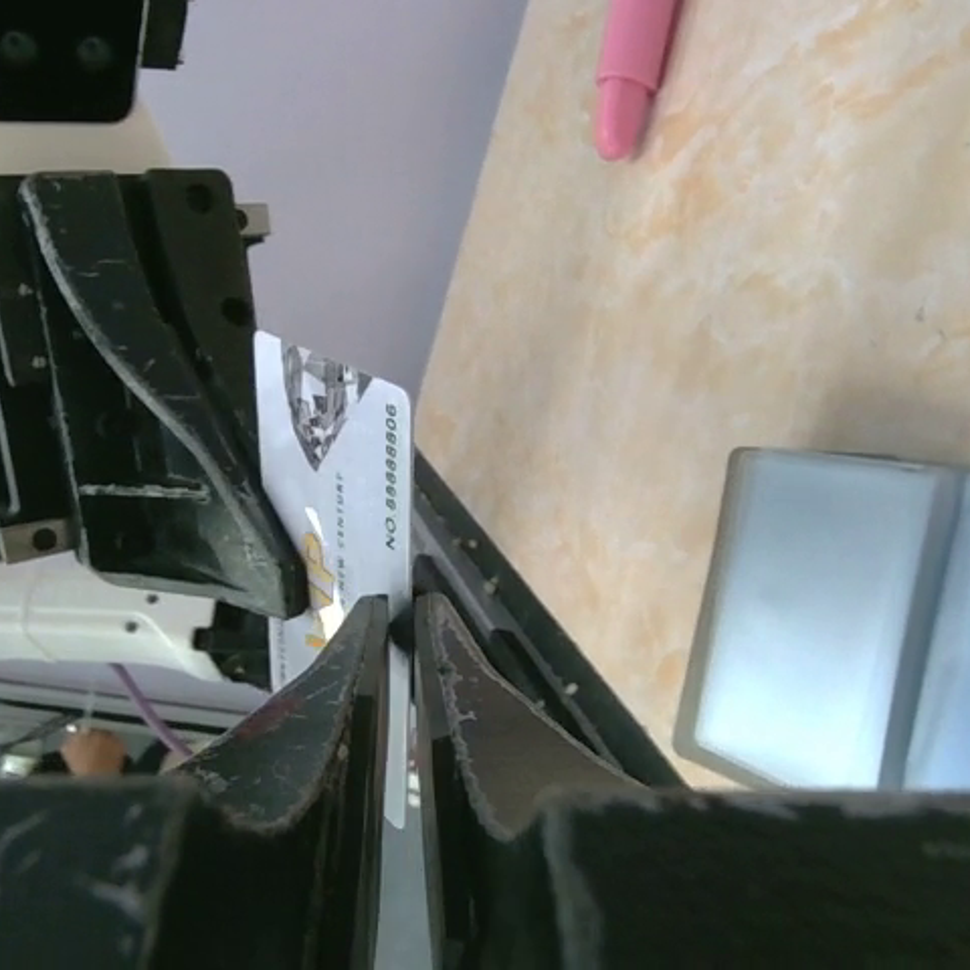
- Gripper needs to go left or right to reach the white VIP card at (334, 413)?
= left
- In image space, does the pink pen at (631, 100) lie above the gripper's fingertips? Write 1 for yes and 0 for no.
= 1
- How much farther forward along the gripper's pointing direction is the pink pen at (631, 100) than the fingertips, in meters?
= 0.354
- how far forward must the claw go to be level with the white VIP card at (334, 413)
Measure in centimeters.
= 2.7
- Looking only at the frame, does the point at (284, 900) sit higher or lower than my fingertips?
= lower
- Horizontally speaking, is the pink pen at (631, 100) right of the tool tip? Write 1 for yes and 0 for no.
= 1
